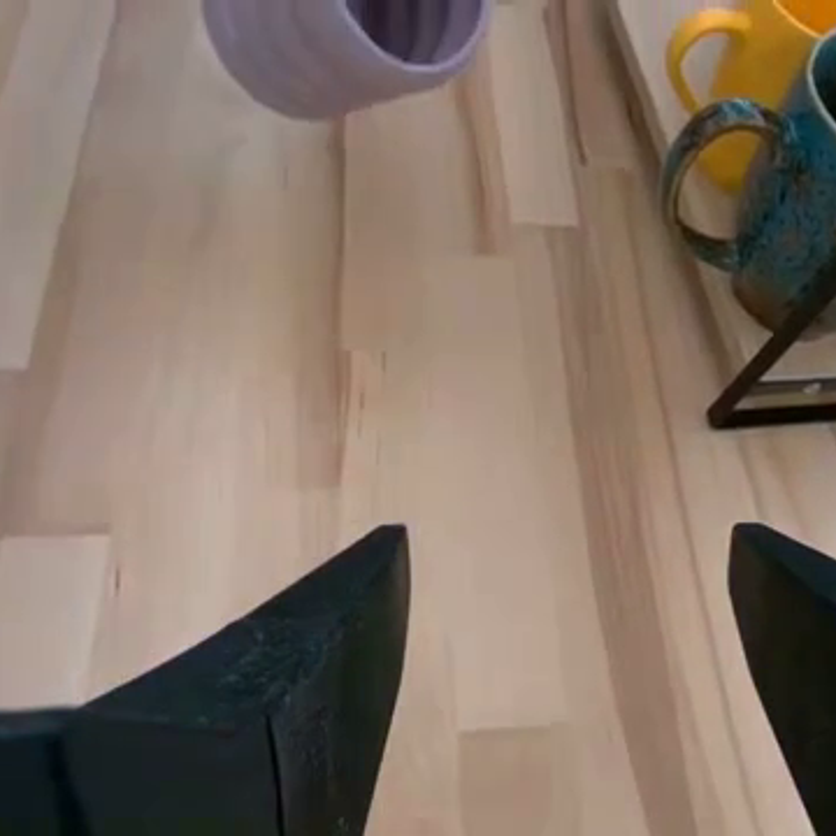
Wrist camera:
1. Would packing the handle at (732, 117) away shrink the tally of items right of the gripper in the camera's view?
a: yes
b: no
a: yes
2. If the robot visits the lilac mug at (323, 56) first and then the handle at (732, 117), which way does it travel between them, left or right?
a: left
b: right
b: right
